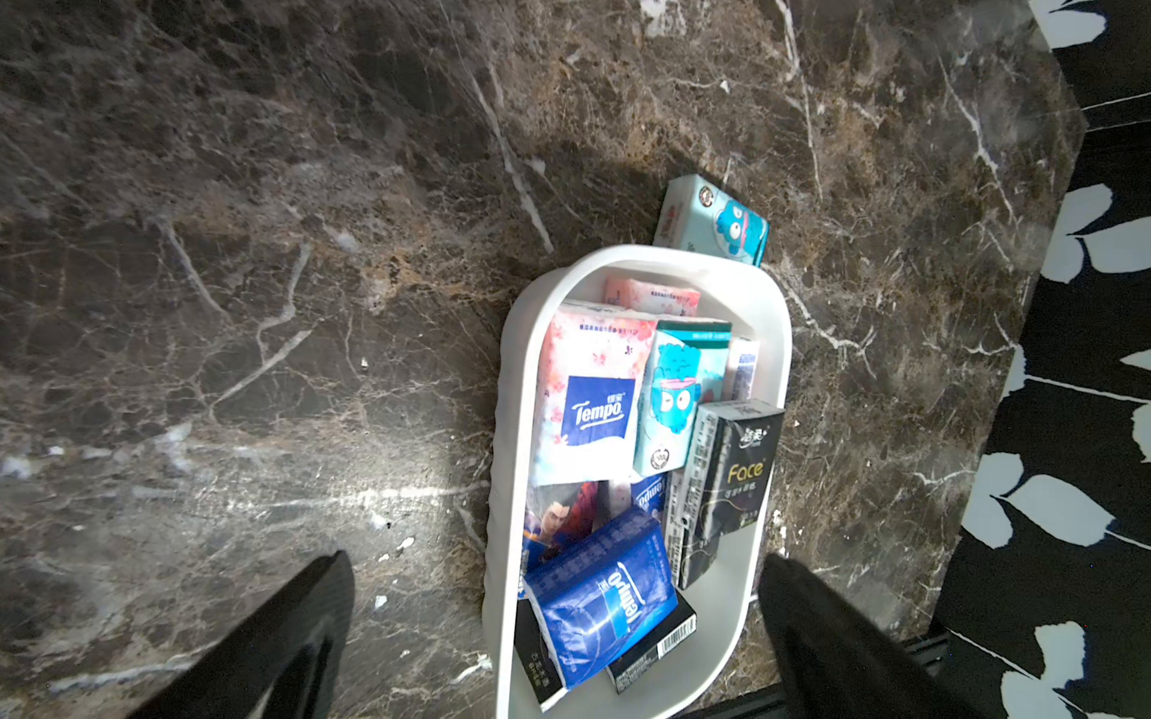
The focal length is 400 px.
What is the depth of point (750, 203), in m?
0.282
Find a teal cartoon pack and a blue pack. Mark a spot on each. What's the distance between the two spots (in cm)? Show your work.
Teal cartoon pack: at (675, 399), depth ≈ 19.4 cm
Blue pack: at (597, 597), depth ≈ 19.5 cm
Offset across the image ≈ 9.7 cm
Depth offset = 19.5 - 19.4 = 0.1 cm
Distance = √(offset across the image² + depth offset²) = √(9.7² + 0.1²) = 9.7 cm
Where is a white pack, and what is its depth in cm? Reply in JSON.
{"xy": [594, 405], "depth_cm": 17.3}
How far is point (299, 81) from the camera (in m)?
0.159
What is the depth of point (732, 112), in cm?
26.1
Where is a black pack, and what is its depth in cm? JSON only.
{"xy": [741, 465], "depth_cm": 20.1}
